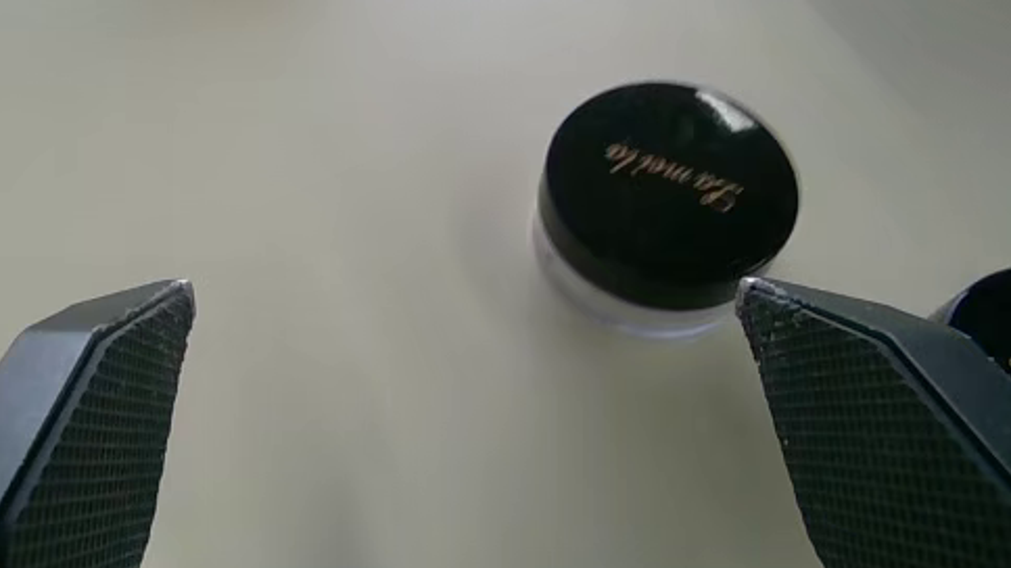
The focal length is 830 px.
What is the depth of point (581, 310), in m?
0.18
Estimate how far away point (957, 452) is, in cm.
6.4
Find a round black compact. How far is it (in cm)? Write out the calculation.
Pixel: (669, 201)
Edge pixels: (577, 302), (738, 104)
Size in pixels = sqrt((738 - 577)^2 + (302 - 104)^2) = 255 px
True size ≈ 5.4 cm
Depth = focal length * true size / size in pixels = 830 * 5.4 / 255 = 17.6 cm
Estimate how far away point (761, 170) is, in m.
0.17
